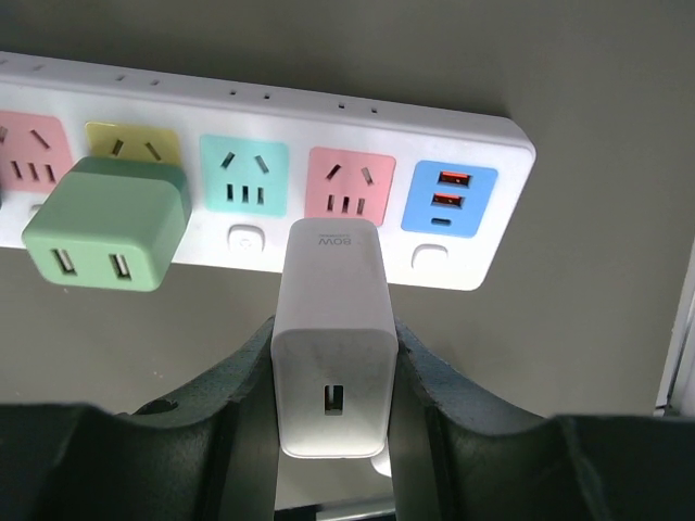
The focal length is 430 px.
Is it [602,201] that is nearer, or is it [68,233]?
[68,233]

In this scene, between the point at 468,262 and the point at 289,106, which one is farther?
the point at 468,262

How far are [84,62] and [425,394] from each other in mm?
185

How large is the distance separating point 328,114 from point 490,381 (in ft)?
0.79

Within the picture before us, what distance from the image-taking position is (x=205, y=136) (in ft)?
0.53

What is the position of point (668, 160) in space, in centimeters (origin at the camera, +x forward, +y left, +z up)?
(20.6, -15.7, 5.1)

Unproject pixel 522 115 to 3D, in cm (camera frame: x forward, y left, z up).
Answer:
(19.0, -7.9, 6.7)

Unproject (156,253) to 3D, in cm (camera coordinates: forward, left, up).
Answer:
(14.6, 6.6, 0.4)

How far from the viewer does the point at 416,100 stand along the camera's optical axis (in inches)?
7.25

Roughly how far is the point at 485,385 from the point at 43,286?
302 mm

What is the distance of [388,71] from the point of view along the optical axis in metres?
0.18

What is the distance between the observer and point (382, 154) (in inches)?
6.63

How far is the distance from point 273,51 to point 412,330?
18.2 centimetres

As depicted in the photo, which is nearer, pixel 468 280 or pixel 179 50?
pixel 179 50

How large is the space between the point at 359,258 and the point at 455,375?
4.5 centimetres

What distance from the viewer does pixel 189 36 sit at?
166 mm

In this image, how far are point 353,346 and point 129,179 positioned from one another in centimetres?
11.4

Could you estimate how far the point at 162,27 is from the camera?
16.4 cm

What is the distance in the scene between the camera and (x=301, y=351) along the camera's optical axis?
0.10 metres

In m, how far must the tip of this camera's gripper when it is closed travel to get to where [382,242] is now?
0.06

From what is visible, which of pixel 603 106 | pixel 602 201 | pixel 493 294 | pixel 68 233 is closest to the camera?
pixel 68 233

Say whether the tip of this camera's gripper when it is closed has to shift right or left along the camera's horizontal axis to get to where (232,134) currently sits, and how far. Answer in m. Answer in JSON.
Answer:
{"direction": "left", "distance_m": 0.040}

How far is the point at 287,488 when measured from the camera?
42.4 centimetres

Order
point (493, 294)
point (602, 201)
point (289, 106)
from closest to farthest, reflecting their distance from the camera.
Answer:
1. point (289, 106)
2. point (602, 201)
3. point (493, 294)

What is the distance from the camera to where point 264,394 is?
94mm

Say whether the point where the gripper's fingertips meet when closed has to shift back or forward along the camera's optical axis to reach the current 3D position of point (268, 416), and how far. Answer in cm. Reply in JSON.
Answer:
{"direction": "back", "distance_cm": 4.8}

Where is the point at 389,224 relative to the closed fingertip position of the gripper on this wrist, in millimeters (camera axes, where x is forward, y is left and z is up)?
(41, -22, 38)
